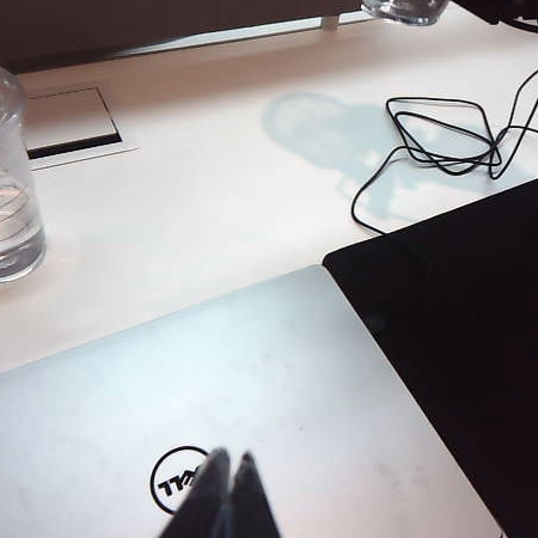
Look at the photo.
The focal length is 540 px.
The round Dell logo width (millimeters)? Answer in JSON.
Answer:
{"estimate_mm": 26}
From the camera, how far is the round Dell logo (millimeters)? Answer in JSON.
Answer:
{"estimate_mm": 330}
